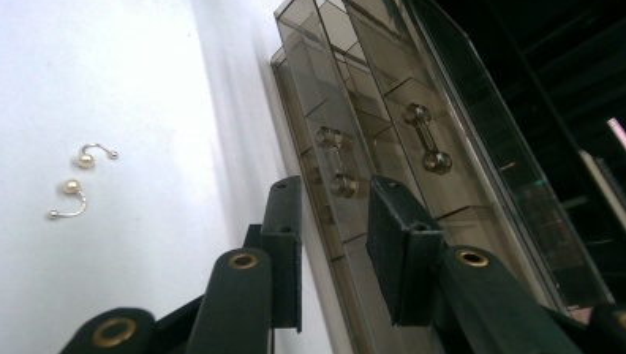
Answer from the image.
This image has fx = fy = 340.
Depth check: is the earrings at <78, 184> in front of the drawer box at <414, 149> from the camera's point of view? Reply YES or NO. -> YES
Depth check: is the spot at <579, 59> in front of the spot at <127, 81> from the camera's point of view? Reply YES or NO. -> NO
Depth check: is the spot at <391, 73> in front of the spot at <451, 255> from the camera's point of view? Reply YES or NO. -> NO
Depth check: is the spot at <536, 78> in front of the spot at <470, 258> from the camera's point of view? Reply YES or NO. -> NO
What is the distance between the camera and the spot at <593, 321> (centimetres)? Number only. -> 5.7
